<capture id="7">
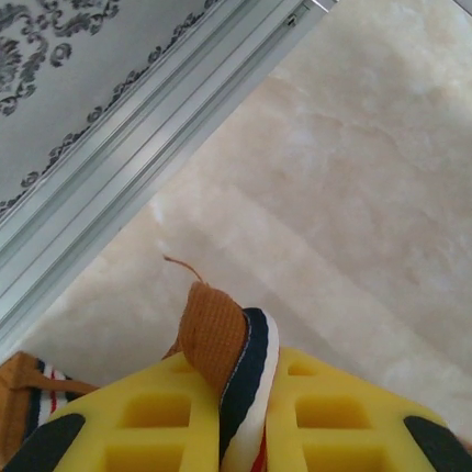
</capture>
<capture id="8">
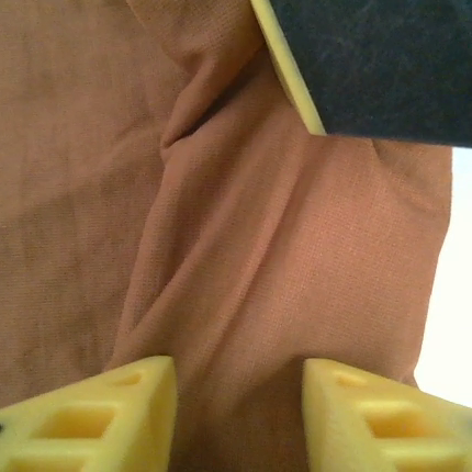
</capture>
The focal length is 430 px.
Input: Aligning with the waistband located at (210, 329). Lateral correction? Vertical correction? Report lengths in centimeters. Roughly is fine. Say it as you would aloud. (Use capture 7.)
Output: one centimetre to the left; two centimetres up
